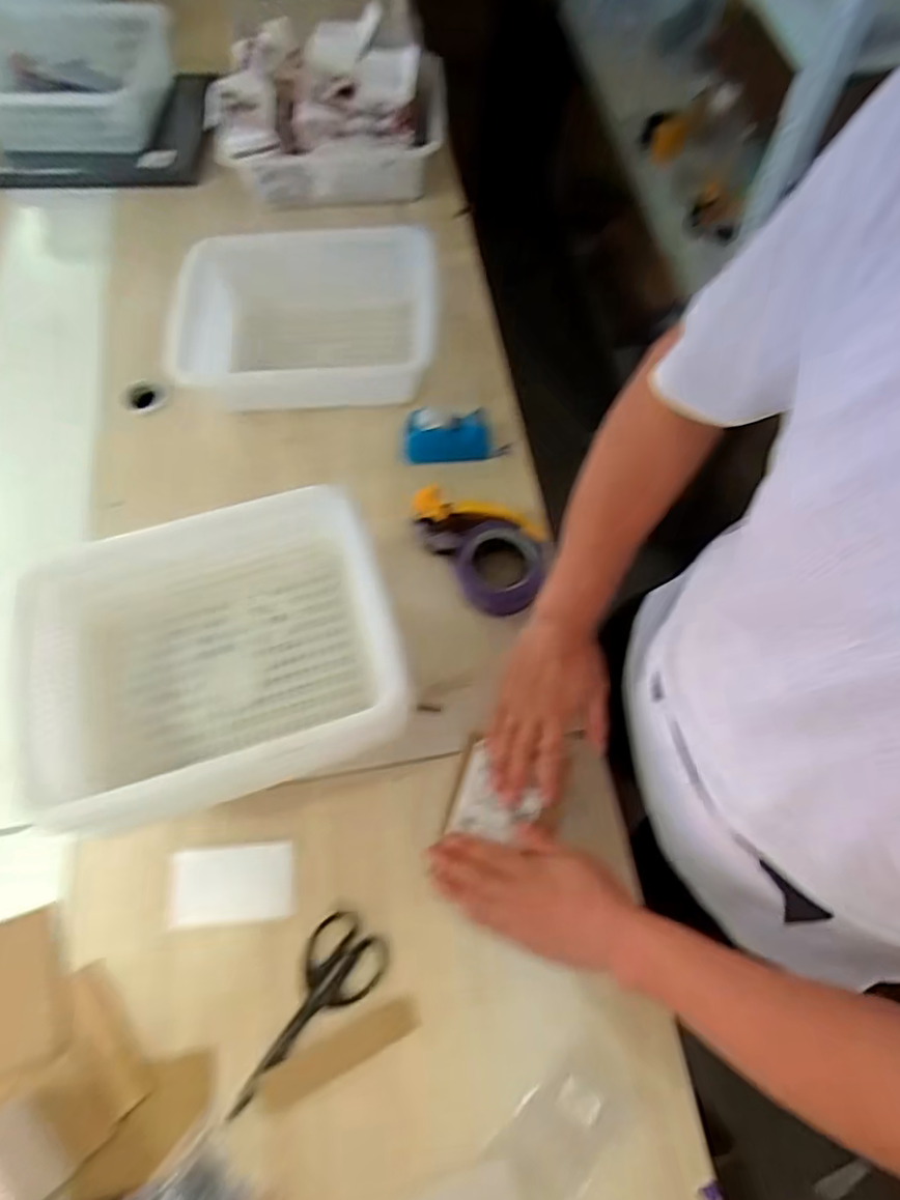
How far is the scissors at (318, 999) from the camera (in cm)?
63.9
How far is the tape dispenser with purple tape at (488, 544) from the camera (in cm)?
78.0
